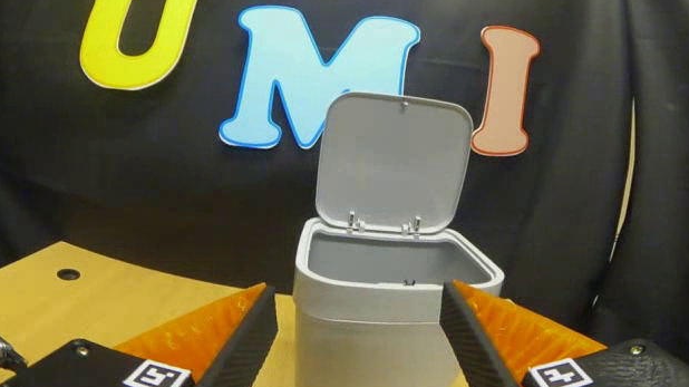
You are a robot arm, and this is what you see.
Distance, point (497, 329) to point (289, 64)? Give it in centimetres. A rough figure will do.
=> It comes to 61 centimetres.
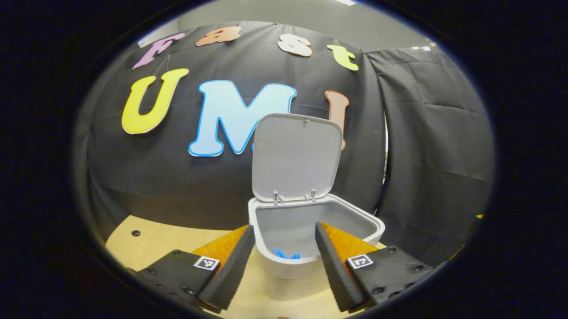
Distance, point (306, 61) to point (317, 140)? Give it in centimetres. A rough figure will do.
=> It comes to 61 centimetres.
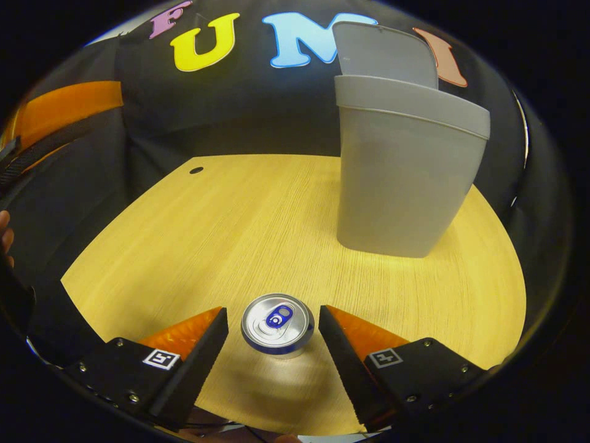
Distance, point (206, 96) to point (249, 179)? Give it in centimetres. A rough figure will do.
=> It comes to 42 centimetres.
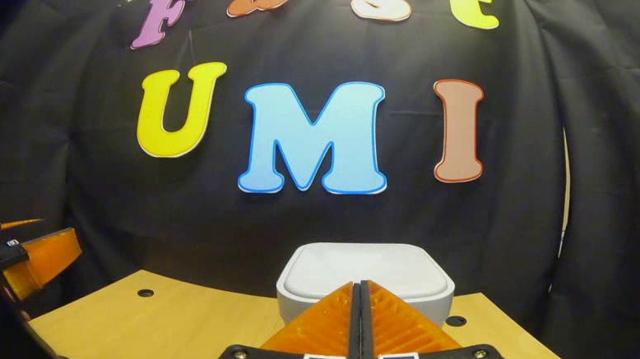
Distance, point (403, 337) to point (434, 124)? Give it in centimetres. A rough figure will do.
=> It comes to 63 centimetres.
